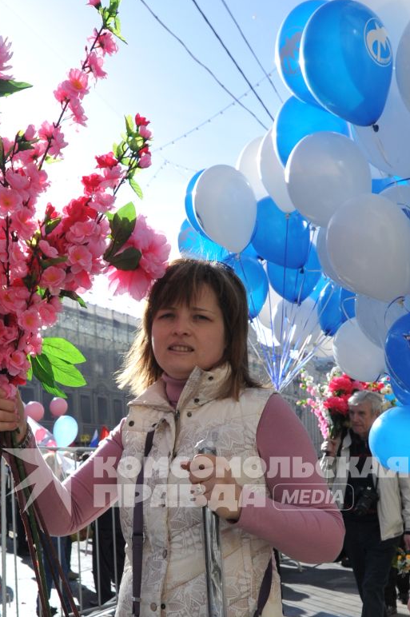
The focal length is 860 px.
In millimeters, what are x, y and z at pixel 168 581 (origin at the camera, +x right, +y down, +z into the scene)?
(-80, 590, 1794)

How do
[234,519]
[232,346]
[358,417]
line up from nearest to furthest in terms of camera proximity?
[234,519], [232,346], [358,417]

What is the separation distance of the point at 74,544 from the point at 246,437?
17.1 ft

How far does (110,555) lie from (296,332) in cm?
272

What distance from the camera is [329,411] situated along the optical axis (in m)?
7.53

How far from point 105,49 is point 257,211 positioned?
4.19m

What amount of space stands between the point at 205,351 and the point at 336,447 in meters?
4.78

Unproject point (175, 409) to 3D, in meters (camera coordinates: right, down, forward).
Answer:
(-0.07, 0.24, 2.00)

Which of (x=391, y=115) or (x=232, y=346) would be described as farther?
(x=391, y=115)

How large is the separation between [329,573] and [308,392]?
20.8 ft

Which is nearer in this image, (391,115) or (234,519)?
(234,519)

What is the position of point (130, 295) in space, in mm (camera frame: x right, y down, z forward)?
(-190, -26, 2253)

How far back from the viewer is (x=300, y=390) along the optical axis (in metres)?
16.1

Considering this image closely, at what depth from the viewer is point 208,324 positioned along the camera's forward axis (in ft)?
6.60

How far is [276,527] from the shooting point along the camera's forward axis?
172 centimetres

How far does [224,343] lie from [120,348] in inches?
1440

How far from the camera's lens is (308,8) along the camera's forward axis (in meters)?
5.81

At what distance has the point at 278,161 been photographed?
20.0 ft

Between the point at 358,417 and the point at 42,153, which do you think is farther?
the point at 358,417

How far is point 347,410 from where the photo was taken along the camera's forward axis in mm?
7046

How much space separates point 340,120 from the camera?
569cm

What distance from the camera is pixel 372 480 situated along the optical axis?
5.83 meters

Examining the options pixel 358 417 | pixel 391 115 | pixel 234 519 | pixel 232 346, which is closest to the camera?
pixel 234 519
